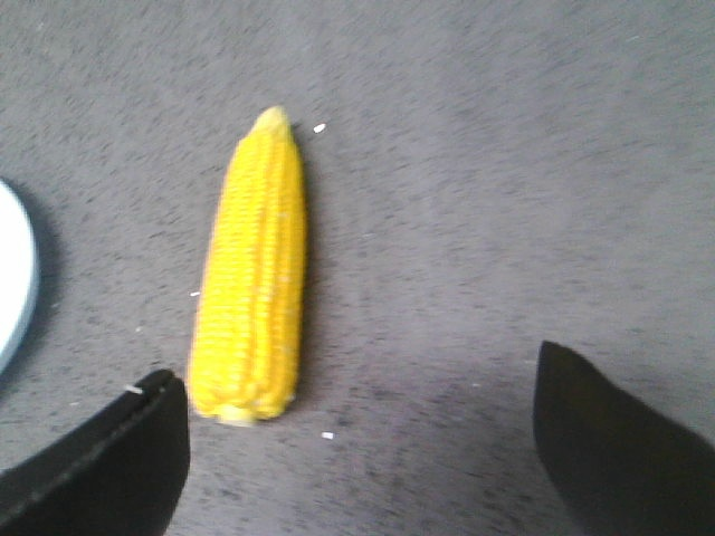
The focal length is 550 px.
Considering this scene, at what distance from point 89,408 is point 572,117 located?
32.7 centimetres

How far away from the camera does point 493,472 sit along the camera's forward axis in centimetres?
25.8

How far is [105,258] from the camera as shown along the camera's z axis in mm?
325

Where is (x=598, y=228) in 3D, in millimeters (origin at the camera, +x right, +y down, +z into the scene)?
(138, -15, 313)

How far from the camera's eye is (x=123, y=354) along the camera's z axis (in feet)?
0.973

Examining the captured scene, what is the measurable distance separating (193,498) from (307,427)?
62mm

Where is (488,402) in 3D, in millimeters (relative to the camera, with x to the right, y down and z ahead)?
(67, 73, 273)

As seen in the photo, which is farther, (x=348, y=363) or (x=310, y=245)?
(x=310, y=245)

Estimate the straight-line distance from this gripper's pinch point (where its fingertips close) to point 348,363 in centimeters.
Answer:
17.2

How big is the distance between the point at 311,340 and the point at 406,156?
5.16 inches

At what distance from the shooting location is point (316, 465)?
0.265 m

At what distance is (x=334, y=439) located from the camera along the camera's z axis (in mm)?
270

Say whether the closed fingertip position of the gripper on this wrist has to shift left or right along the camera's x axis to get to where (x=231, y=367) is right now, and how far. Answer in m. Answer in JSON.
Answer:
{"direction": "left", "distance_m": 0.056}

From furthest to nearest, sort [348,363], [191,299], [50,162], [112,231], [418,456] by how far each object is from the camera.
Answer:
[50,162], [112,231], [191,299], [348,363], [418,456]

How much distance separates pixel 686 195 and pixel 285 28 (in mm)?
289

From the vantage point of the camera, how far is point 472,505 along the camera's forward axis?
253 millimetres

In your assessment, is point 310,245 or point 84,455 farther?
point 310,245

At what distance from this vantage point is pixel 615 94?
0.357 metres

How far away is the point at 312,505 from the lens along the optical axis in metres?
0.257

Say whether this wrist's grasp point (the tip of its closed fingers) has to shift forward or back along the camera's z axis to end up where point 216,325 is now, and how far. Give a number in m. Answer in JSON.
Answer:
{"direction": "forward", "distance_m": 0.132}

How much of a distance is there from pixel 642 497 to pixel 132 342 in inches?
10.76

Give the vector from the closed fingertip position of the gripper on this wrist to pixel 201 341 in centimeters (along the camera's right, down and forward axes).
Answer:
(-7.2, 0.7, 13.4)

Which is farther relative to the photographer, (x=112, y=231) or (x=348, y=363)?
(x=112, y=231)

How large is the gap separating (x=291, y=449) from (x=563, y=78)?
28.8cm

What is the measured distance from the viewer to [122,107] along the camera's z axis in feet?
1.243

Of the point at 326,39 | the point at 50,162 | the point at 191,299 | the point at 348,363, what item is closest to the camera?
the point at 348,363

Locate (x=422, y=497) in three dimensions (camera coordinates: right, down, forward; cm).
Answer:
(3.2, 11.2, 25.6)
